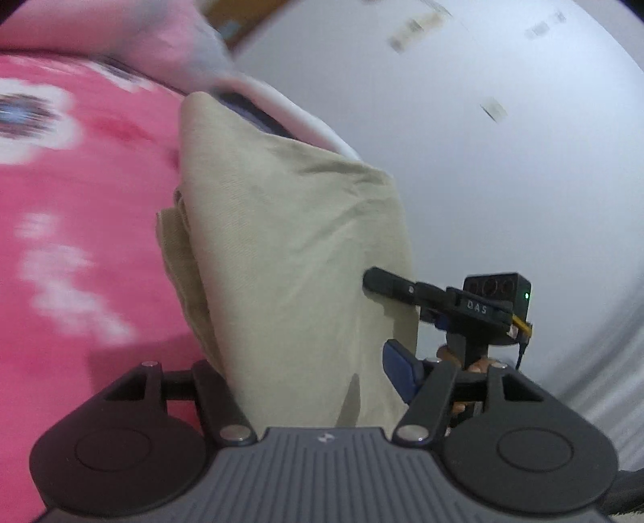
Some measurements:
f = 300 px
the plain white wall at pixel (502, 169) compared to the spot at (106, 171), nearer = spot at (106, 171)
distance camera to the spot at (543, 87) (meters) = 0.979
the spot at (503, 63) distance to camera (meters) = 1.033
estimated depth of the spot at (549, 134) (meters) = 1.017
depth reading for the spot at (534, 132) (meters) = 1.045
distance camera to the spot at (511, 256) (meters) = 1.163
